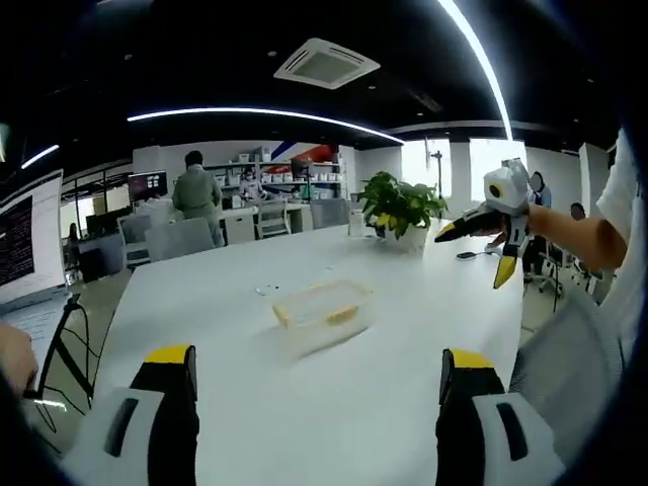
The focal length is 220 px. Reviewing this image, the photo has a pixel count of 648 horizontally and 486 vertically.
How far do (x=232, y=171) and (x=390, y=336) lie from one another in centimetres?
585.3

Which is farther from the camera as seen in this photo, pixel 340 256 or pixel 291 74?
pixel 291 74

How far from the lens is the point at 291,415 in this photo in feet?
0.709

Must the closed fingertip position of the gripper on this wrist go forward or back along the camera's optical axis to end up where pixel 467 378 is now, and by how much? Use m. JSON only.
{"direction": "back", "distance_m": 0.061}

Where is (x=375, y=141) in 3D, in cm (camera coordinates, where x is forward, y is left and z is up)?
(651.4, -188.8, 377.6)

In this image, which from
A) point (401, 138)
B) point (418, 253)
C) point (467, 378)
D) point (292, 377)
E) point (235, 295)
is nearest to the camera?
point (467, 378)

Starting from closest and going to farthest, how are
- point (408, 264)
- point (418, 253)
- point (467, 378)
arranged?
point (467, 378) < point (408, 264) < point (418, 253)

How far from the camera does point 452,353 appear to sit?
8.7 centimetres

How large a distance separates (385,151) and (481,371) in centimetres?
779.4

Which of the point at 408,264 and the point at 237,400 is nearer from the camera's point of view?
the point at 237,400

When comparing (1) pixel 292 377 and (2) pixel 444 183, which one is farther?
(2) pixel 444 183

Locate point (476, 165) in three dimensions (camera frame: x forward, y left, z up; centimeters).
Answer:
(430.7, -422.4, 231.4)

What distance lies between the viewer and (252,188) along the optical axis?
14.734 feet

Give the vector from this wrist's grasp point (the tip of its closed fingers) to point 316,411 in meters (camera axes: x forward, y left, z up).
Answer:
(0.099, 0.002, -0.160)

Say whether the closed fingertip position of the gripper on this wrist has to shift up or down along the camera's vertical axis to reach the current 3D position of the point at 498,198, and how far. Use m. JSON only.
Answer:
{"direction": "up", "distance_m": 0.132}

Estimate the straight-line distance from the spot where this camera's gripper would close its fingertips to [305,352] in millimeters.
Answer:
251

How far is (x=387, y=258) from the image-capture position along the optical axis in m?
0.801

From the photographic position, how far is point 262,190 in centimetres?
464.2

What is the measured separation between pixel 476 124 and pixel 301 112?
449.5cm

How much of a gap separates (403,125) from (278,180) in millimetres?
3980

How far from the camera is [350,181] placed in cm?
714.6

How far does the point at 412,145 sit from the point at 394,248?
6655 millimetres

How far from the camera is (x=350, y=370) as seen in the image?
297 mm

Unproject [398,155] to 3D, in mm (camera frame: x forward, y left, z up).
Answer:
(6371, -2634, 3222)

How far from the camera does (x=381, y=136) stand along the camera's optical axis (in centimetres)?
604.6

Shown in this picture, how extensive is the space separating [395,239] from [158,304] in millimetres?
918

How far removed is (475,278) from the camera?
0.567 metres
